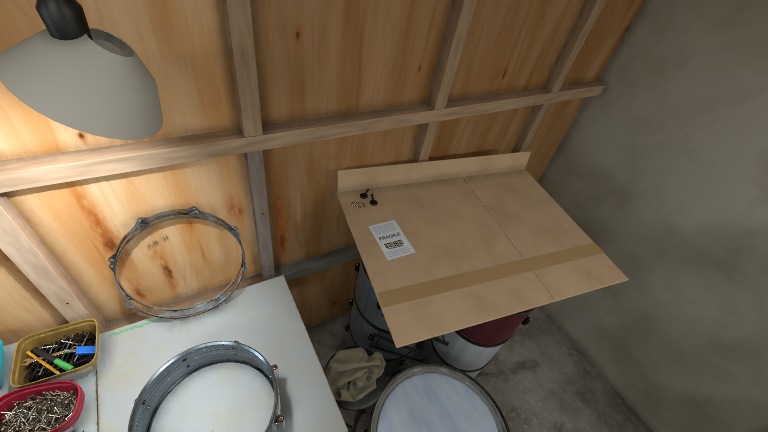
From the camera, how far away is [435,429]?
1.42 metres

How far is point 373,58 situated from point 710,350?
6.351 feet

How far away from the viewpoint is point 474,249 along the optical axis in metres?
1.20

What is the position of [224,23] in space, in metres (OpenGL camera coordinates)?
(-0.369, 0.446, -0.832)

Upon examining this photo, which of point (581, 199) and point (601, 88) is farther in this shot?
point (581, 199)

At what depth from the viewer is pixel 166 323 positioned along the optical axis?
1.20 metres

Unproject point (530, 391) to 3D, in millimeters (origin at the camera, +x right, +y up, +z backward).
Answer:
(821, -983, -2012)

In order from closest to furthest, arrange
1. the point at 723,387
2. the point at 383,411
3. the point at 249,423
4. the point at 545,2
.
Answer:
1. the point at 249,423
2. the point at 545,2
3. the point at 383,411
4. the point at 723,387

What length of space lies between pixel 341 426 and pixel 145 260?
2.704 feet

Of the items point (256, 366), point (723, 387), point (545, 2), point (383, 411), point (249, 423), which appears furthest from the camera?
point (723, 387)

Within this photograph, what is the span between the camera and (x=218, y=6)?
80.3 cm

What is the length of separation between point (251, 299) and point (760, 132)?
77.09 inches

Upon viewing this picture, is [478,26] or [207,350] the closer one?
[207,350]

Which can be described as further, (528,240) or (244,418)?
(528,240)

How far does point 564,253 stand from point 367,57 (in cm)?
92.6

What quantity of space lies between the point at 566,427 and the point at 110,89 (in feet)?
7.68

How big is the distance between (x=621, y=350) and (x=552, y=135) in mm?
1259

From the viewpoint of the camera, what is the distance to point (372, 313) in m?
1.55

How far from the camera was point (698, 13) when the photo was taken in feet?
4.53

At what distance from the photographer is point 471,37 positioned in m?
1.21

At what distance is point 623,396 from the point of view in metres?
2.07

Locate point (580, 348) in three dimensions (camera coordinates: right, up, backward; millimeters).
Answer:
(1228, -828, -2244)

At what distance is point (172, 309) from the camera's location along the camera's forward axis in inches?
47.77
